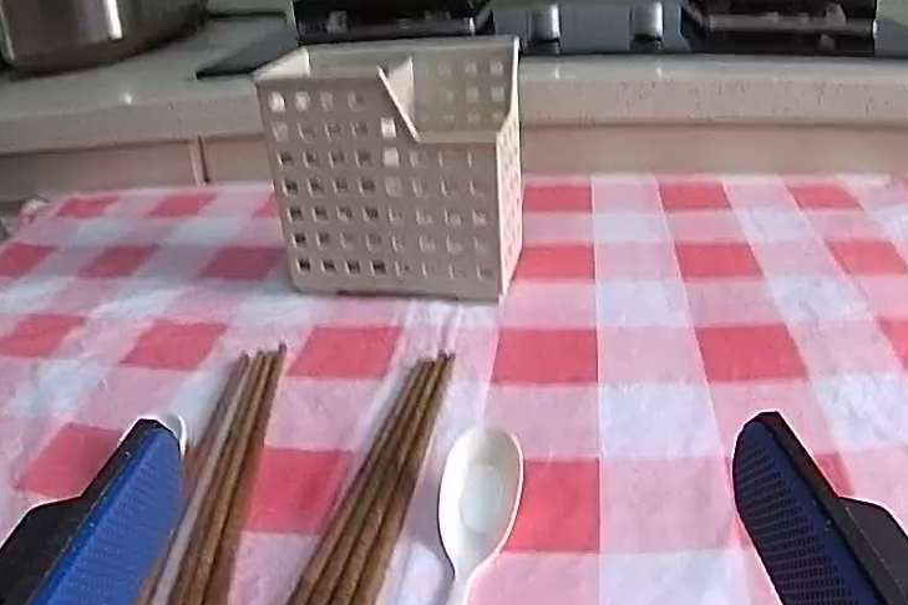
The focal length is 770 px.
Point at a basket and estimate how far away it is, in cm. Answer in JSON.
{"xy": [390, 141], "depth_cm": 43.6}
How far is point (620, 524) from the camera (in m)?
0.290
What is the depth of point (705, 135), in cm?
62.7
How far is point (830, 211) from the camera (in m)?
0.559
